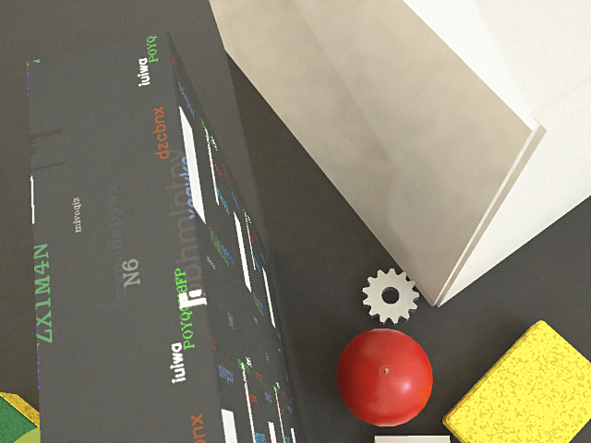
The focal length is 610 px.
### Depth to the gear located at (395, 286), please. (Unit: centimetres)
47.2

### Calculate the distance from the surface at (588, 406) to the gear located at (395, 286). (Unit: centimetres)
15.5

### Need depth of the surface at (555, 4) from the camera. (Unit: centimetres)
22.5

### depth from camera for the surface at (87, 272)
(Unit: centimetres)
21.0

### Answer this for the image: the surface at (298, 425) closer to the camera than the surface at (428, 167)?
No.

